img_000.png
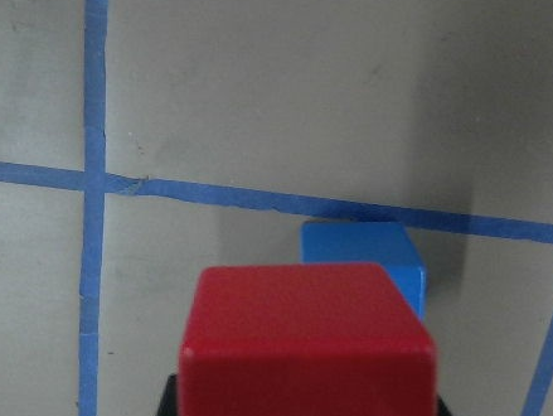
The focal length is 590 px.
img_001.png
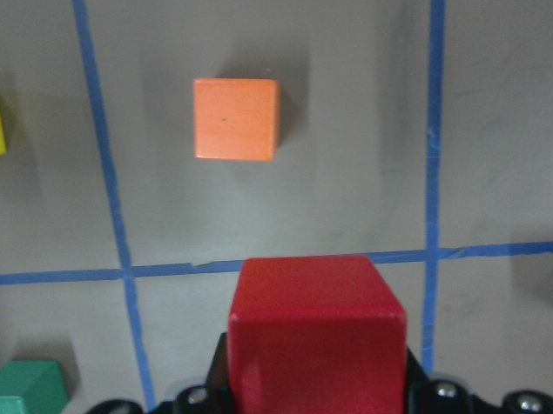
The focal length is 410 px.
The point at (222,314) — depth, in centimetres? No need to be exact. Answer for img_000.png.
13

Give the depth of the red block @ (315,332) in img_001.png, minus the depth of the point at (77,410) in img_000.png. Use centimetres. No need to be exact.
-20

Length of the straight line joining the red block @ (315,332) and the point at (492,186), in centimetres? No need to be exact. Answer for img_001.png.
24

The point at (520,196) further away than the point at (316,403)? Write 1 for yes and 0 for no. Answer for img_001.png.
1

